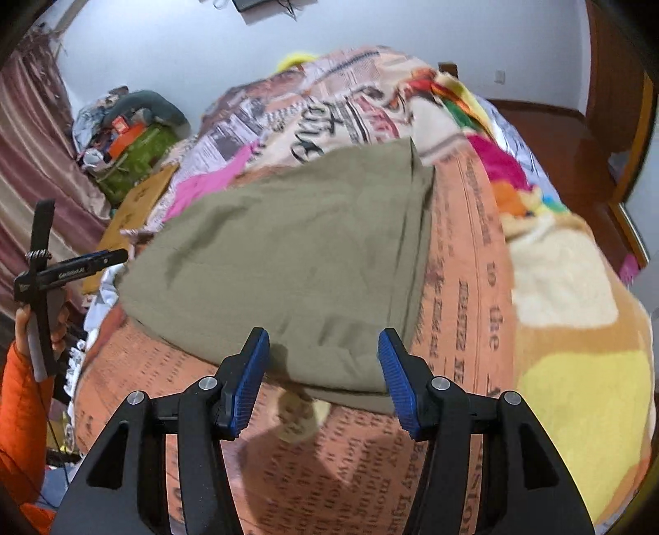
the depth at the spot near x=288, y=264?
203 millimetres
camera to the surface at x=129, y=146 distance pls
1059 millimetres
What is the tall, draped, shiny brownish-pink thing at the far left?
Curtain
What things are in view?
Folded green cloth, printed blankets, gripper jaws, handheld black device, hand, curtain, pile of belongings, wall outlet
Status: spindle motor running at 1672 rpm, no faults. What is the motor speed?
The spindle motor is running at 1672 rpm.
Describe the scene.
A folded olive-green cloth lies on a bed covered with colourful and newspaper-print fabrics. Black gripper jaws with blue pads reach in from the bottom, and a hand in an orange sleeve holds another black device on the left. A pale wall, a pile of belongings and a doorway are in the background.
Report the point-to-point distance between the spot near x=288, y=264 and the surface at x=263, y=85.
740 millimetres
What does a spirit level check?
It checks whether a surface is perfectly horizontal or vertical.
